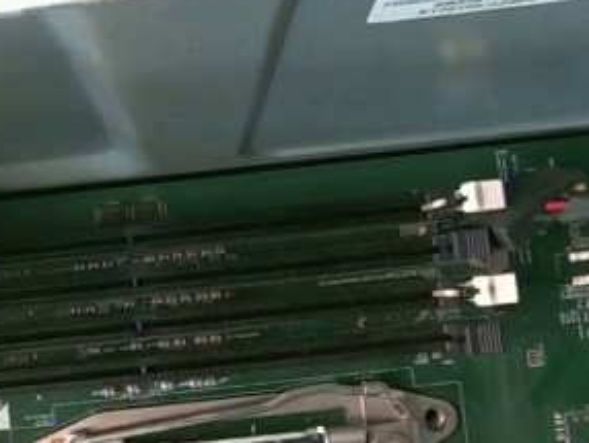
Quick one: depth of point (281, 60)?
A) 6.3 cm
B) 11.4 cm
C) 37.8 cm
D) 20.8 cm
B
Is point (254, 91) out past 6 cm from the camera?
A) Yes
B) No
A
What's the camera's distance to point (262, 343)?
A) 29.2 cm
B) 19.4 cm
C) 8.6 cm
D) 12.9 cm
B
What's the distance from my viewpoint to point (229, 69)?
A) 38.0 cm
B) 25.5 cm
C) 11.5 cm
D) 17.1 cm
C
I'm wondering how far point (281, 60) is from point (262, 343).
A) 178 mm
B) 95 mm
B
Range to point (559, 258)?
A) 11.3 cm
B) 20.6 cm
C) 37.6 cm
B
